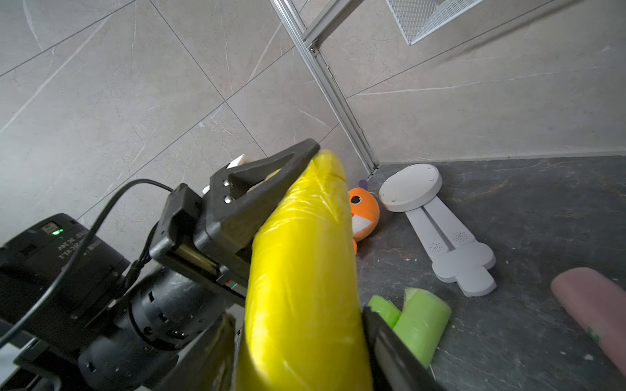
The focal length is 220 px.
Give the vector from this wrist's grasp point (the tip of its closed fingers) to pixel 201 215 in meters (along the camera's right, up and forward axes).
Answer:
(-0.055, 0.041, 0.025)

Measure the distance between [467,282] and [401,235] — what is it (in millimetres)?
163

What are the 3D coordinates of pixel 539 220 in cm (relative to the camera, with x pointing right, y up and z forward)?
(34.8, -3.3, 32.0)

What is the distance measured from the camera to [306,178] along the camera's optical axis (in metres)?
0.113

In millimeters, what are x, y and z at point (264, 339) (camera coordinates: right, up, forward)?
(-12, -42, 69)

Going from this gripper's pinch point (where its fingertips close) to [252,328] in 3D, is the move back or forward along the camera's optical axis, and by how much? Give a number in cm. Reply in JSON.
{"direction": "back", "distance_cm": 2.3}

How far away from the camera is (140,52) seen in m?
0.489

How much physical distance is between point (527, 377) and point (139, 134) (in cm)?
73.1

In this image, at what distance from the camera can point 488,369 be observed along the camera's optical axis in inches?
9.66

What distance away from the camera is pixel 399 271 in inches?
15.75

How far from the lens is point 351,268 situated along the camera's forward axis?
0.298ft

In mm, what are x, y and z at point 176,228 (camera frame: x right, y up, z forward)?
(-65, -16, 115)

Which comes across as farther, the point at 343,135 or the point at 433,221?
the point at 343,135

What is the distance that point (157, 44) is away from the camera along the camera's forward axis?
0.502 meters

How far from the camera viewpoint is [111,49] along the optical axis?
18.34 inches

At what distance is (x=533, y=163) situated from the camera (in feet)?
1.273

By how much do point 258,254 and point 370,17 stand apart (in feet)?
1.887

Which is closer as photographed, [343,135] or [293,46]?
[293,46]

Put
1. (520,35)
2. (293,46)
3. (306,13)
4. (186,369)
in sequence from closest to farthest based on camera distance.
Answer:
(186,369) → (520,35) → (306,13) → (293,46)

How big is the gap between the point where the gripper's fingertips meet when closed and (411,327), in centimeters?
26.0

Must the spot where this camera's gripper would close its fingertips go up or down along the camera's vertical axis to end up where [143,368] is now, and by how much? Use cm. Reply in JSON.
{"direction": "down", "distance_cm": 4.4}

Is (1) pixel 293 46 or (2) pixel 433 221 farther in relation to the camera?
(1) pixel 293 46

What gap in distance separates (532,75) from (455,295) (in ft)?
1.143

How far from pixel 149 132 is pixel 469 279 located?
66.5cm

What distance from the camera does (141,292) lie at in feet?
0.434

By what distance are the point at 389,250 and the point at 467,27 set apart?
1.293 feet

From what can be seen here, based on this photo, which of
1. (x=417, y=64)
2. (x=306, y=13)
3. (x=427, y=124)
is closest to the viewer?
(x=417, y=64)
